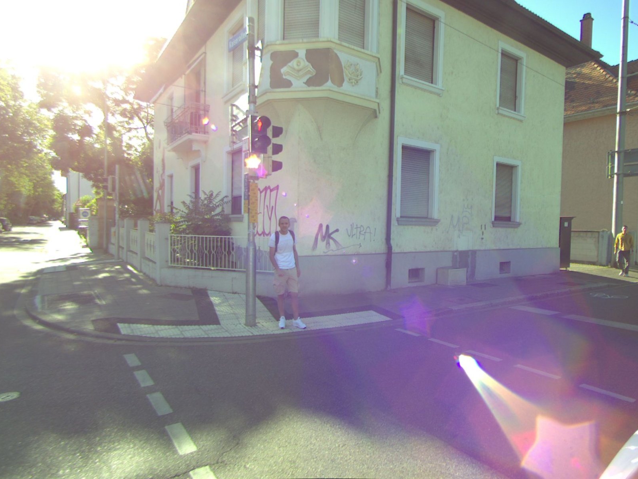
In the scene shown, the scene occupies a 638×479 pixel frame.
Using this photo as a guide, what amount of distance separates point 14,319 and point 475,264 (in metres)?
10.5

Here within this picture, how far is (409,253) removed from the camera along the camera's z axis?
9792 mm

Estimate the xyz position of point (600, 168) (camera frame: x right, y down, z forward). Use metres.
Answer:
(14.28, -3.47, 19.61)

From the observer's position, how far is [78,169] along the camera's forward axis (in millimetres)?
22089

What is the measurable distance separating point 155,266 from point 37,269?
19.1 ft

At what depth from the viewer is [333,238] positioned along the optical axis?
8600mm

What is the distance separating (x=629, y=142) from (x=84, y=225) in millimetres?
31261

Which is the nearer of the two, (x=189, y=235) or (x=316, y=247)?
(x=316, y=247)

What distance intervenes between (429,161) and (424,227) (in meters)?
1.72

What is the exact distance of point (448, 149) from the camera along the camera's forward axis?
10495mm

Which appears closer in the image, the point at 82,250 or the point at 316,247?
the point at 316,247

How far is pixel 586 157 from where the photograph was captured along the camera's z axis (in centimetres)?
2013

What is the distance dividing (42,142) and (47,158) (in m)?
1.01

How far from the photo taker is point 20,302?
7.91 metres

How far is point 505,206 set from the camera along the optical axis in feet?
40.5

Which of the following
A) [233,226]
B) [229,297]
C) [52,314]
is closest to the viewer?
[52,314]

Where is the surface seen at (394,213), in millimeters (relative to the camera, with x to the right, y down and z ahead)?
(1834, -615, 9556)

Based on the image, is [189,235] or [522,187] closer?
[189,235]

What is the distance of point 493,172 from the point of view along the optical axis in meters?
11.6

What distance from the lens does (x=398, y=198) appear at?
958 cm

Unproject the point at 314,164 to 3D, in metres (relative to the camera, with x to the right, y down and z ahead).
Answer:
(-0.10, -1.49, 8.23)

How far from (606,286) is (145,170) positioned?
70.9 feet

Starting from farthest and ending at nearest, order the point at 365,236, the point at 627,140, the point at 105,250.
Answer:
the point at 105,250
the point at 627,140
the point at 365,236
